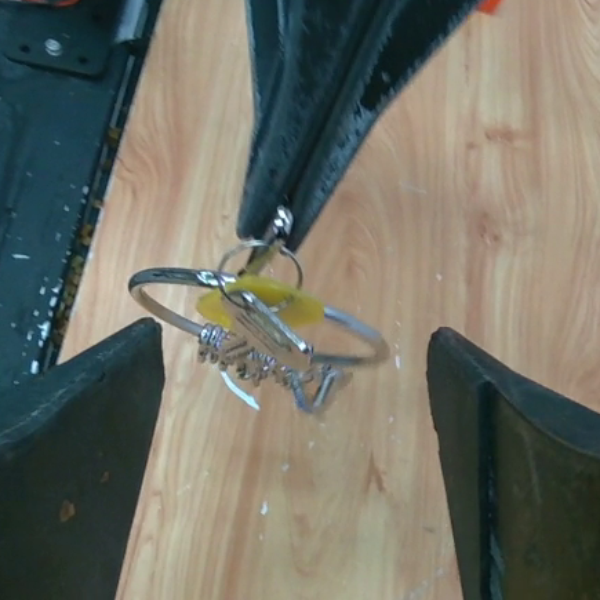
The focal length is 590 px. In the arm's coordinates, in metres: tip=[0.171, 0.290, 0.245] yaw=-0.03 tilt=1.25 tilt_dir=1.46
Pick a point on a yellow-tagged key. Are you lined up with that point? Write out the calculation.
Yellow-tagged key: at (301, 313)
Where the gripper would land if it went straight down: (294, 337)
Offset right in the picture ≈ 0.000 m
Offset up in the picture ≈ 0.004 m
Picture right, in the arm's axes = (cos(yaw), sin(yaw)) = (cos(-0.03), sin(-0.03)) = (1.000, -0.030)
Picture up, in the arm's axes = (-sin(yaw), cos(yaw)) = (0.030, 1.000)
Move = offset right · picture right + offset up · picture up = 0.000 · (1.000, -0.030) + 0.004 · (0.030, 1.000) = (0.000, 0.004) m
New position = tip + move = (0.171, 0.290) + (0.000, 0.004) = (0.171, 0.294) m
Distance to move = √(0.000² + 0.004²) = 0.004 m
Lined up (within 0.02 m)? 0.004 < 0.02, so yes
